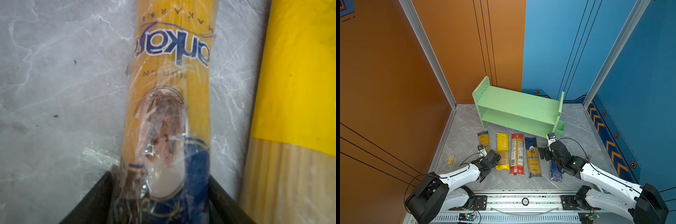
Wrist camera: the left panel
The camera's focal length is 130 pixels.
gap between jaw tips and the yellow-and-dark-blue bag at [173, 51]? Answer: 8.4 cm.
